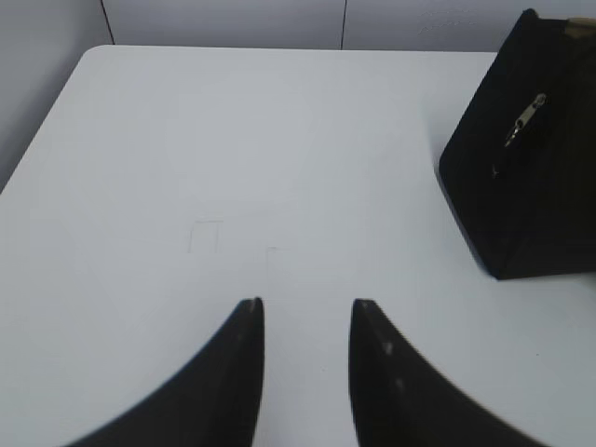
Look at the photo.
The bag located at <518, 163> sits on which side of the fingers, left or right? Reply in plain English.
To line up with the bag located at <518, 163>, the gripper must shift right.

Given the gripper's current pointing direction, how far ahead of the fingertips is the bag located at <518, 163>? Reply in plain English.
Along the tool axis, the bag located at <518, 163> sits beyond the tool tip by 26.0 cm.

